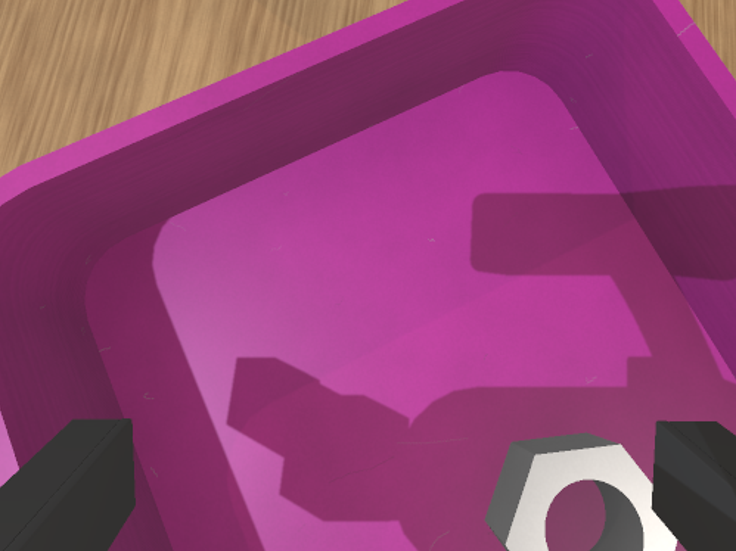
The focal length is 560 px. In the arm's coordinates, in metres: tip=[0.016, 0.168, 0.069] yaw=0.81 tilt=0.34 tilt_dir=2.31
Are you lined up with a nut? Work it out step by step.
Nut: pixel (624, 537)
Where the gripper would land: (374, 424)
Gap right in the picture ~ 0.064 m
Gap up in the picture ~ -0.026 m
Picture right, in the arm's axes = (cos(yaw), sin(yaw)) = (cos(0.81), sin(0.81)) = (0.689, 0.724)
Picture up, in the arm's axes = (-sin(yaw), cos(yaw)) = (-0.724, 0.689)
Move = gap right * picture right + gap up * picture up = 0.064 * (0.689, 0.724) + (-0.026) * (-0.724, 0.689) = (0.063, 0.028) m
Target = tip + move = (0.016, 0.168) + (0.063, 0.028) = (0.079, 0.196) m
Distance to move = sqrt(0.063**2 + 0.028**2) = 0.069 m
Lined up (within 0.02 m)? 0.069 >= 0.02, so no
